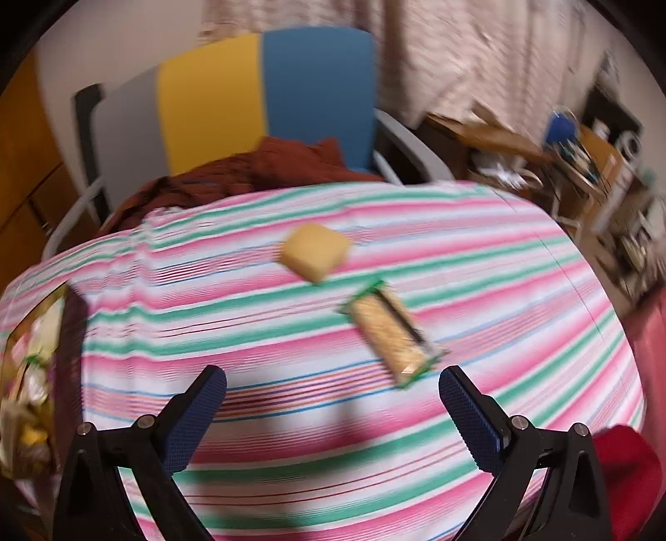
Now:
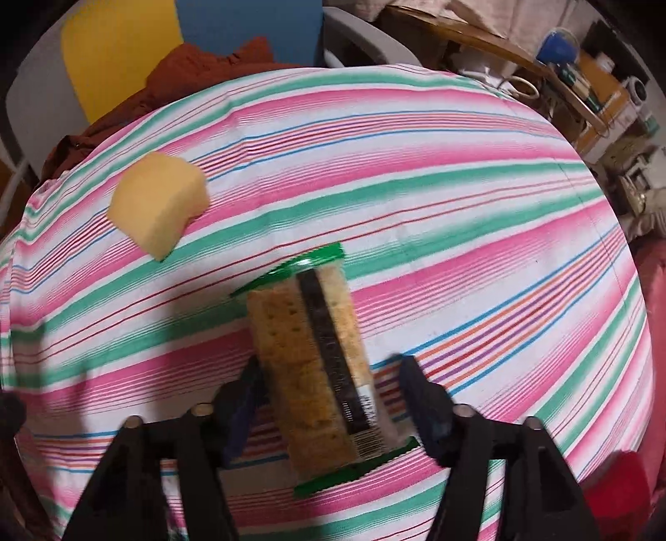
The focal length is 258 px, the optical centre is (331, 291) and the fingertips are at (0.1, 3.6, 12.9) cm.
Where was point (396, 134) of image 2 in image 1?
[440, 231]
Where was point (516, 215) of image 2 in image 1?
[508, 277]
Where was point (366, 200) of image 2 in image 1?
[427, 268]
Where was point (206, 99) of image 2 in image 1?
[323, 192]
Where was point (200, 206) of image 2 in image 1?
[340, 260]
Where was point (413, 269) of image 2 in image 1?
[451, 302]
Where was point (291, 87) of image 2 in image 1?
[380, 199]
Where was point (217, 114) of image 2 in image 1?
[335, 206]
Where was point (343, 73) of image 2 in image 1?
[408, 192]
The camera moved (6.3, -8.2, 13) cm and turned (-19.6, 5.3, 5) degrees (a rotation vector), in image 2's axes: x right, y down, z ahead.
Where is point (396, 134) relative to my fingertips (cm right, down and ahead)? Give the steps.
In image 1: (440, 231)
Lens distortion: too large to triangulate
Estimated depth ≈ 17.7 cm
Right of the camera ≈ 5.3 cm
Down from the camera ≈ -12.9 cm
From the fingertips = (right, down, depth) - fingertips = (5.3, -12.9, 17.7) - (0.1, 3.6, 12.9) = (5.2, -16.5, 4.8) cm
Between the fingers? no
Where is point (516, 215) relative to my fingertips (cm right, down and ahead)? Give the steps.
In image 1: (508, 277)
Lens distortion: too large to triangulate
Estimated depth ≈ 16.1 cm
Right of the camera ≈ 14.9 cm
Down from the camera ≈ -6.1 cm
From the fingertips = (right, down, depth) - fingertips = (14.9, -6.1, 16.1) - (0.1, 3.6, 12.9) = (14.8, -9.7, 3.2) cm
Between the fingers? no
